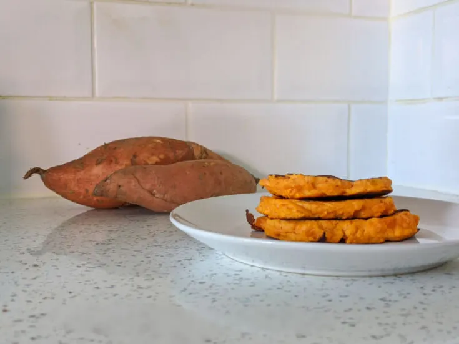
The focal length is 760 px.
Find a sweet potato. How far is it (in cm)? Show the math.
Position in the image: (113, 161)
Edges: (24, 178), (213, 152)
Span in pixels = √((213 - 24)² + (178 - 152)²) = 191 px
Real span ≈ 16.4 cm
Depth = focal length × real span / span in pixels = 760 × 16.4 / 191 = 65.3 cm
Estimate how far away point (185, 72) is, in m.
0.766
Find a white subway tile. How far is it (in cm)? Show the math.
Position in the image: (182, 52)
Edges: (97, 47), (270, 58)
Span in pixels = √((270 - 97)² + (58 - 47)²) = 173 px
Real span ≈ 17.4 cm
Depth = focal length × real span / span in pixels = 760 × 17.4 / 173 = 76.4 cm
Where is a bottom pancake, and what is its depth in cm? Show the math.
Position in the image: (340, 228)
Edges: (253, 228), (417, 228)
Span in pixels = 417 - 253 = 164 px
Real span ≈ 9.2 cm
Depth = focal length × real span / span in pixels = 760 × 9.2 / 164 = 42.6 cm
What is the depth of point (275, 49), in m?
0.799
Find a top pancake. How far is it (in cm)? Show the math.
Position in the image: (325, 186)
Edges: (260, 185), (391, 188)
Span in pixels = √((391 - 260)² + (188 - 185)²) = 131 px
Real span ≈ 7.6 cm
Depth = focal length × real span / span in pixels = 760 × 7.6 / 131 = 44.1 cm
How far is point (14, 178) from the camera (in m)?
0.724
